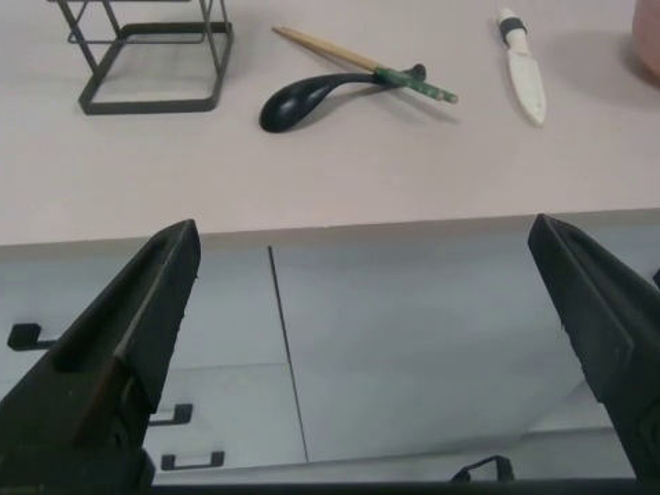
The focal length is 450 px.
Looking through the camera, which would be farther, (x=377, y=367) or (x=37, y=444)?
(x=377, y=367)

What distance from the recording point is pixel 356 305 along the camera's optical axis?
0.393 m

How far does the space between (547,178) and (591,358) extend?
25.8cm

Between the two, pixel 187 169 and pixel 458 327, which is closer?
pixel 187 169

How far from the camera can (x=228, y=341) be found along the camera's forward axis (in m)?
0.428

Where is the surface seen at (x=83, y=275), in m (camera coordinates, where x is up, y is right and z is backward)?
(-0.020, -0.178, -0.322)

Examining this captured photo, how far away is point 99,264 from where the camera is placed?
0.311 m

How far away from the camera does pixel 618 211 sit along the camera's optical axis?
0.994ft

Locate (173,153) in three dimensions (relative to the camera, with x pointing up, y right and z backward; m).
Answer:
(0.070, -0.116, -0.333)

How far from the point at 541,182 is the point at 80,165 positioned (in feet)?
1.085

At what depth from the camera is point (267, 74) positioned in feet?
1.357

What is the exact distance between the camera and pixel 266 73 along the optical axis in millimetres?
415

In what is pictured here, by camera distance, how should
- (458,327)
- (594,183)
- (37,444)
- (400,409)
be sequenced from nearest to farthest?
(37,444)
(594,183)
(458,327)
(400,409)

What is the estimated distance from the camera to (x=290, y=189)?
1.008 feet

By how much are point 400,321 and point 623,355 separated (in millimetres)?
344

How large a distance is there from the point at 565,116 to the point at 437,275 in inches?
6.93

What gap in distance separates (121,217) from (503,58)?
388mm

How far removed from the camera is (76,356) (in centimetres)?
8.0

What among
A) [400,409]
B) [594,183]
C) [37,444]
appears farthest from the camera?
[400,409]

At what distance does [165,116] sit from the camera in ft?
1.200

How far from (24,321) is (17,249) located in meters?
0.120

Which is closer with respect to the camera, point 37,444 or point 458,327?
point 37,444

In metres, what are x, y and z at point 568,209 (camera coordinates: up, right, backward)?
(0.025, 0.160, -0.300)
